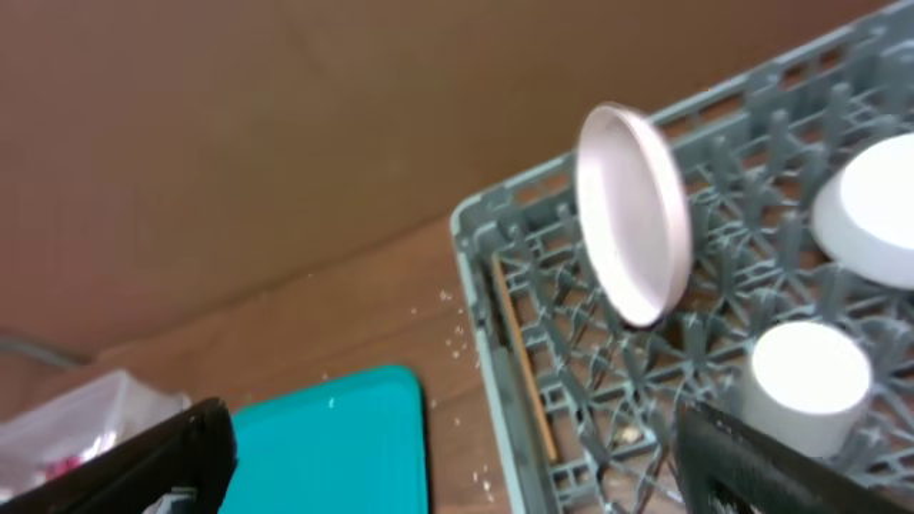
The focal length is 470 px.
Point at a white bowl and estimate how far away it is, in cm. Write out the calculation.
Position in the image: (871, 214)
Opposite edges: (862, 152), (862, 276)
Apparent size = 276 − 152 = 124 px
Real size ≈ 9.3 cm
Distance = focal length × real size ÷ apparent size = 470 × 9.3 ÷ 124 = 35.2 cm
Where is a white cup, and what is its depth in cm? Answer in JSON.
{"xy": [807, 374], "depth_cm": 27.1}
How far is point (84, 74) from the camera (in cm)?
47.1
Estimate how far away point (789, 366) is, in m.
0.278
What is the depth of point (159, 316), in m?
0.805
